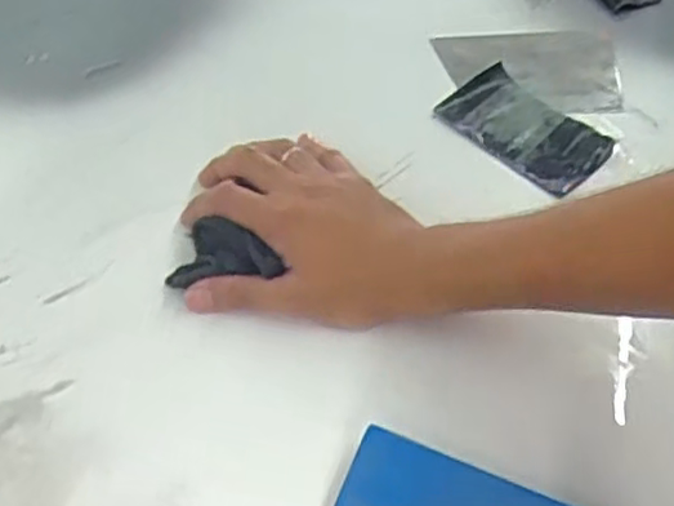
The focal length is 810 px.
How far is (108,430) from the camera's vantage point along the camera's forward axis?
1.422 feet

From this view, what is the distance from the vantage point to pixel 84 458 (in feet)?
1.395

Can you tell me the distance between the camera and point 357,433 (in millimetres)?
434

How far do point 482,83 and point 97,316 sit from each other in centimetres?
31.4

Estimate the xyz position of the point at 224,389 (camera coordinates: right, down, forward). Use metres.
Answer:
(-0.062, 0.076, 0.450)

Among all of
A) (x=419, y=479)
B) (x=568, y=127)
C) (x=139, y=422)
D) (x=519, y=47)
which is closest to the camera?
(x=419, y=479)

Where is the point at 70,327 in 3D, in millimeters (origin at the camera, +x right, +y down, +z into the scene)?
(-154, 43, 468)

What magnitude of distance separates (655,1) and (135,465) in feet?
1.837

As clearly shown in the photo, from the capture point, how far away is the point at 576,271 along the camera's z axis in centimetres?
37.7

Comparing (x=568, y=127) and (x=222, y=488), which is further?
(x=568, y=127)

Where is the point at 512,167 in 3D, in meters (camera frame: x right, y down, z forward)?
(0.120, -0.059, 0.551)

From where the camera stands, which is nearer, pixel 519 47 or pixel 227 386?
pixel 227 386

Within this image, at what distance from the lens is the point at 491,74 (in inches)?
23.19

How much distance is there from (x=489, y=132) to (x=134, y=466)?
32.4cm

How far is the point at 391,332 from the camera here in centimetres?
46.6

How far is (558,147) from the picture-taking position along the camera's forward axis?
0.561 metres

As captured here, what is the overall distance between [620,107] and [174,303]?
351 millimetres

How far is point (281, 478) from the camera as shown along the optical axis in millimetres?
419

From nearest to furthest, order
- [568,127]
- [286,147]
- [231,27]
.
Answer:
[286,147], [568,127], [231,27]

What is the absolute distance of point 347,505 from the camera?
0.388m

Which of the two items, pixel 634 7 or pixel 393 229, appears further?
pixel 634 7

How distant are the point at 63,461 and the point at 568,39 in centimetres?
48.2

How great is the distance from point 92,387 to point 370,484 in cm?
16.5
